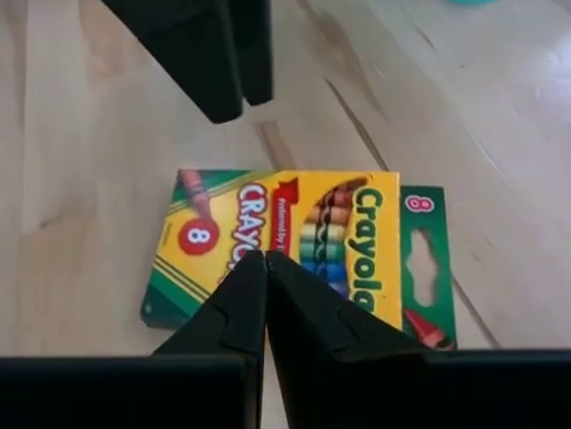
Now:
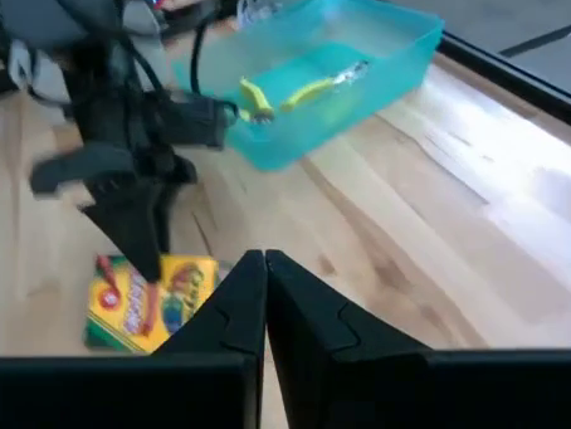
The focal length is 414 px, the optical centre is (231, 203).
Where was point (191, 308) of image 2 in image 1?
[366, 270]
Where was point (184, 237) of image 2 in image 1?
[317, 123]
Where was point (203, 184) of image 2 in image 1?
[340, 31]
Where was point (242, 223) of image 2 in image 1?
[433, 99]
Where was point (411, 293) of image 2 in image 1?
out of view
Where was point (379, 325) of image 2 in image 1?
on the gripper
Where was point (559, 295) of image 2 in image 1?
out of view
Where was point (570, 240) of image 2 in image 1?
out of view
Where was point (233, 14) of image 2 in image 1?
out of view
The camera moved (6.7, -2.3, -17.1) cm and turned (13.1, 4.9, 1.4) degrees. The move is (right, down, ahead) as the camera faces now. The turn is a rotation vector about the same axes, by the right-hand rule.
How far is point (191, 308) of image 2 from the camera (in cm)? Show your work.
In image 1: (366, 270)
Lens distortion: small
Corrected for the turn = (366, 270) rotated by (-13.1, -4.9, -1.4) degrees = (338, 367)
Parallax in x = 338 - 191 = 147 px
Pixels from centre = 338 - 231 = 107 px
Depth = (focal length * move right - pixels from centre * move ahead) / parallax = (414 * 6.7 - 107 * (-17.1)) / 147 = (2773.8 - (-1829.7)) / 147 = 4603.5 / 147 = 31.3 cm
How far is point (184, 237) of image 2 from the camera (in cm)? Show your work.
In image 1: (317, 123)
Lens distortion: small
Corrected for the turn = (317, 123) rotated by (-13.1, -4.9, -1.4) degrees = (279, 218)
Parallax in x = 279 - 184 = 95 px
Pixels from centre = 279 - 231 = 48 px
Depth = (focal length * move right - pixels from centre * move ahead) / parallax = (414 * 6.7 - 48 * (-17.1)) / 95 = (2773.8 - (-820.8)) / 95 = 3594.6 / 95 = 37.8 cm
